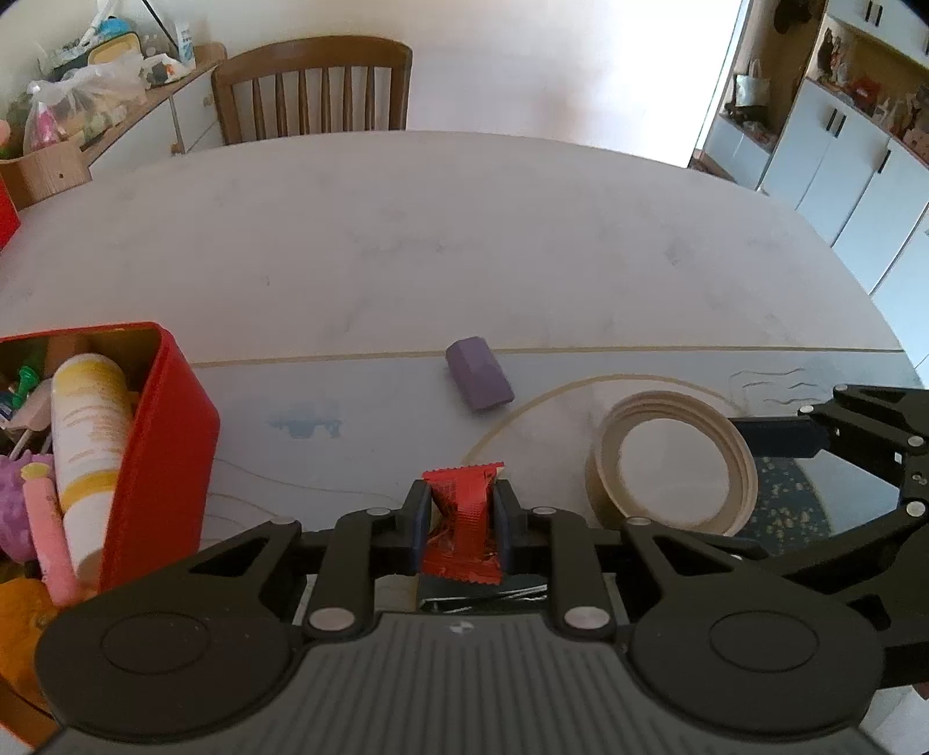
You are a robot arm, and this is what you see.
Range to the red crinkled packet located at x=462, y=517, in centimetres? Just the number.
14.2
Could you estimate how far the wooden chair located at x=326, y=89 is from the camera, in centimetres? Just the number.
78.3
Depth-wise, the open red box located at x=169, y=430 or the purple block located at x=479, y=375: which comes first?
open red box
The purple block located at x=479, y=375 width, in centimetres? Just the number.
2.4
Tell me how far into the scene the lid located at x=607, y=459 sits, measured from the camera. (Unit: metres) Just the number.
0.157
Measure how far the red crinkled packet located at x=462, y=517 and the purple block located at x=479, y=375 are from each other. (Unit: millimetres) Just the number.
84
